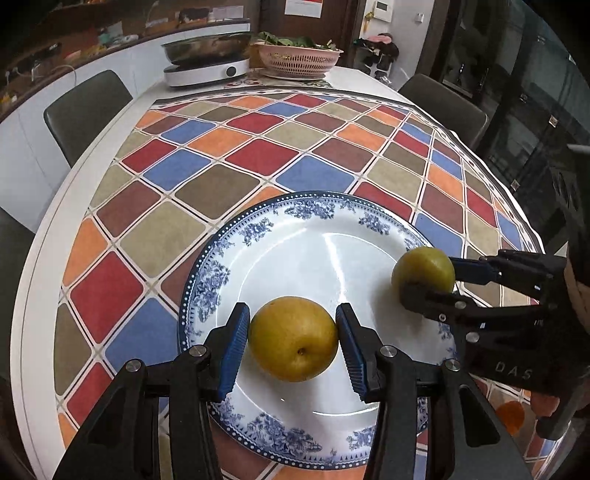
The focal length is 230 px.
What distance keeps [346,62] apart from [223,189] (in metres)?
2.255

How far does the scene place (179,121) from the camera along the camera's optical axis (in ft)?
1.037

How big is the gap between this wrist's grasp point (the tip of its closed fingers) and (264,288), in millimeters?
37

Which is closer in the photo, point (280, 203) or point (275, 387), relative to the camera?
point (275, 387)

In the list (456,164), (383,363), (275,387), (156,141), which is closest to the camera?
(383,363)

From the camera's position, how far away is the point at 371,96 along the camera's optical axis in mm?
495

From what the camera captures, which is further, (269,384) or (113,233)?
(113,233)

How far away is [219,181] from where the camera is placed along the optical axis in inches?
8.96

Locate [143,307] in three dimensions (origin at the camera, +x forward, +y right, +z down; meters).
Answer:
(0.145, -0.116, 0.043)

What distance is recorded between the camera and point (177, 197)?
21.0 cm

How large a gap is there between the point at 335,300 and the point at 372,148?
0.822 feet

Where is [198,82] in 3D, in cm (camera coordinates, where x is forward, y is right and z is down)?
(41.3, -23.4, -42.0)

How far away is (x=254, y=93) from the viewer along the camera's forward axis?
1.321ft

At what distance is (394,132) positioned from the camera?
13.98 inches

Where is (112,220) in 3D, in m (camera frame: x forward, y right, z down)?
(0.187, -0.194, -0.033)

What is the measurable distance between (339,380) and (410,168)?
0.962 feet

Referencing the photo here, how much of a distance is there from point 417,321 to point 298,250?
112mm

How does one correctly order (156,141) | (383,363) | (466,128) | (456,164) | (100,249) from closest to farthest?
(383,363) < (100,249) < (156,141) < (456,164) < (466,128)

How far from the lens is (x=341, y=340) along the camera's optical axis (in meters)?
0.103

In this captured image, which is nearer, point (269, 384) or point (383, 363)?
point (383, 363)

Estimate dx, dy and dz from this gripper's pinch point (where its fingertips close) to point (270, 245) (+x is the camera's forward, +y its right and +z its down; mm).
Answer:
(49, -17, -39)

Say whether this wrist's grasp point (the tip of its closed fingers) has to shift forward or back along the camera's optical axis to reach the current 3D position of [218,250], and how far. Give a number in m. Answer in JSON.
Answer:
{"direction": "forward", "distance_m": 0.035}

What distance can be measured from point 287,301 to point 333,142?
0.864 feet

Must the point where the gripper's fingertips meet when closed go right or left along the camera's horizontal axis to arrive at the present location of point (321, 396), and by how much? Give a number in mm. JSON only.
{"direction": "right", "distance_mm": 19}

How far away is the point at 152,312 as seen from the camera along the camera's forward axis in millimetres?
144

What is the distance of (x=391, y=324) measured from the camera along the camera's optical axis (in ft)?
0.501

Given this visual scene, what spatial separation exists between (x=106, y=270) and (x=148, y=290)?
0.058 metres
